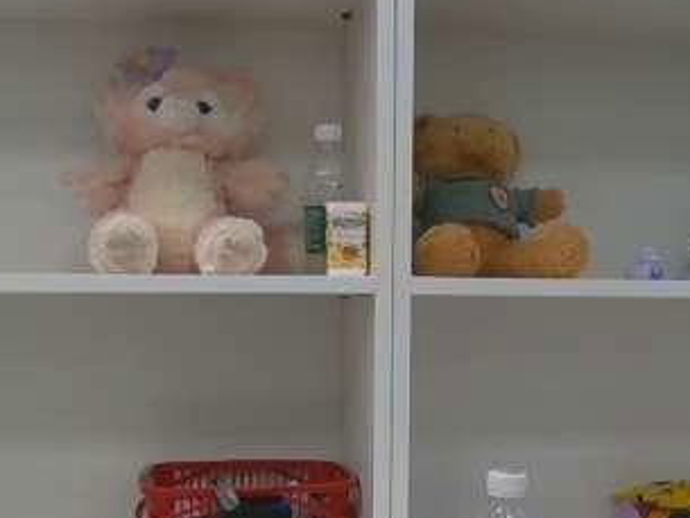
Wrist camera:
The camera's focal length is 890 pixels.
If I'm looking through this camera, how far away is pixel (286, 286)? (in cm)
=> 89.9 cm.
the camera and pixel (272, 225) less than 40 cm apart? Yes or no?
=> No.
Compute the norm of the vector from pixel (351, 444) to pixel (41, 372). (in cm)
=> 39.9 cm.
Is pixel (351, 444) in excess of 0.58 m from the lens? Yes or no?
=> Yes.
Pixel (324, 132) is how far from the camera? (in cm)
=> 104.8 cm.
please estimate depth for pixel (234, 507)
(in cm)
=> 90.7 cm.
